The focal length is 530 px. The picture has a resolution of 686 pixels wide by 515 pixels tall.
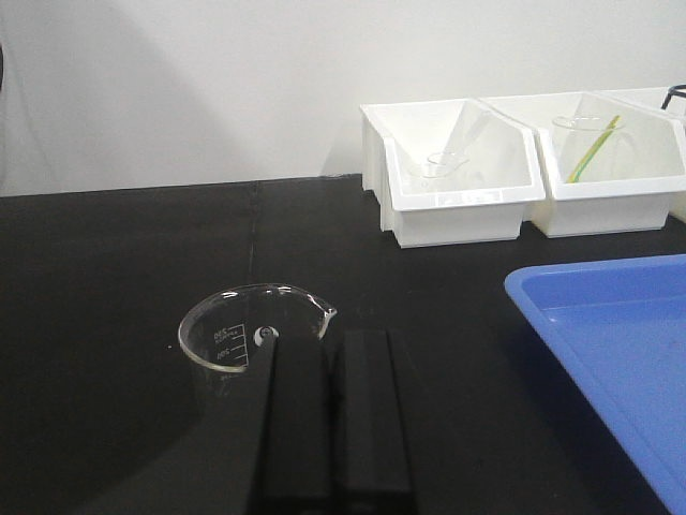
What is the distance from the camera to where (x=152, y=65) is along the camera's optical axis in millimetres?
714

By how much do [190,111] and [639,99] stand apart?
610 mm

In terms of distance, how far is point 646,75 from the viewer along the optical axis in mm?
771

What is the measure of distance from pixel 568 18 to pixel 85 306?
2.316 ft

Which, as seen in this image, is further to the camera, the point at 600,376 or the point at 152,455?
the point at 600,376

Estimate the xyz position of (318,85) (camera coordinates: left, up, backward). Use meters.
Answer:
(0.018, 0.212, -0.740)

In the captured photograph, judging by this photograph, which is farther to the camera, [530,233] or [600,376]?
[530,233]

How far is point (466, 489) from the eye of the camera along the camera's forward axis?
0.227 ft

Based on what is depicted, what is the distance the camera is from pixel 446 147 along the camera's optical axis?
71.7cm

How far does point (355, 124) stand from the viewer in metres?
0.768

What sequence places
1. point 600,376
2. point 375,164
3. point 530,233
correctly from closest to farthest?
point 600,376, point 530,233, point 375,164

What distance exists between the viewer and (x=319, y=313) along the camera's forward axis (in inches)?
11.66

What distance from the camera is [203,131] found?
75.5cm

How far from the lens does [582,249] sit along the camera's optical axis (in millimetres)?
538

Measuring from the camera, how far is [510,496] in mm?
287

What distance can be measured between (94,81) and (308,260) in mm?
415

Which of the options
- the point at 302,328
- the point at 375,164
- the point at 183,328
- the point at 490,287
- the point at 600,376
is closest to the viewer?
the point at 183,328

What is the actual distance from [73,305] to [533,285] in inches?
15.95

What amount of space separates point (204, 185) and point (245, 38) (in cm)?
21.4

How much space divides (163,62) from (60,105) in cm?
15.5

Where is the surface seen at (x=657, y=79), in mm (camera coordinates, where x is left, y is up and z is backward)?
(-478, 229, -775)

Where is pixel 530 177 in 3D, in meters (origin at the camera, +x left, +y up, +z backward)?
(-0.199, 0.058, -0.529)
